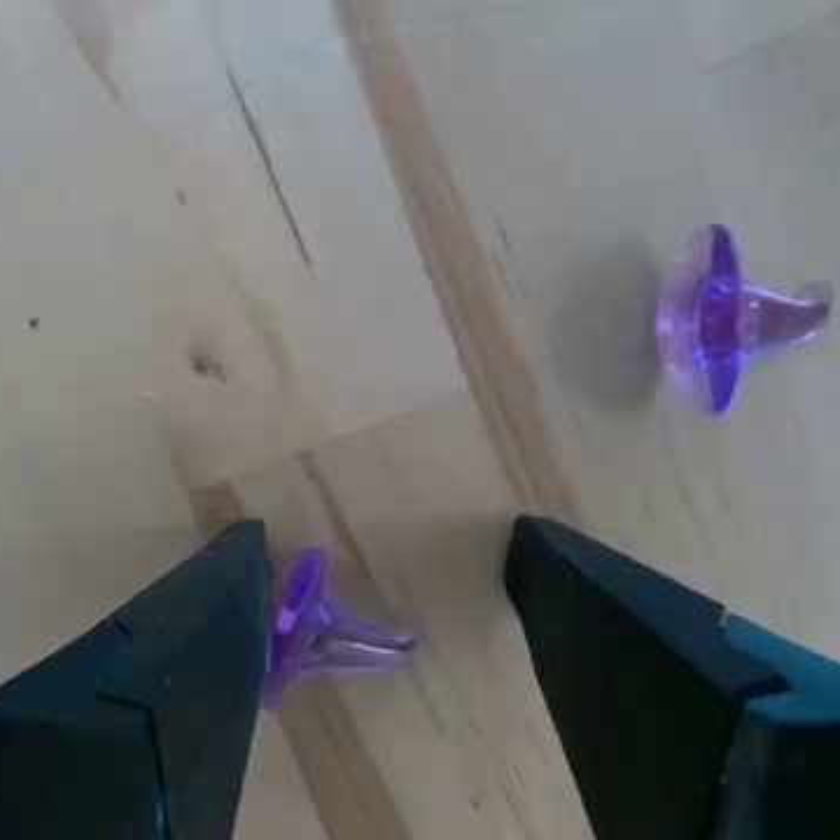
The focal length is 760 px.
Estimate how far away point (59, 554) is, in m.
0.112
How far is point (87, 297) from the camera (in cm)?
10.7
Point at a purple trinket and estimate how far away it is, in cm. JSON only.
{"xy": [316, 628], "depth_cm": 11.1}
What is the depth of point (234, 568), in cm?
8.6
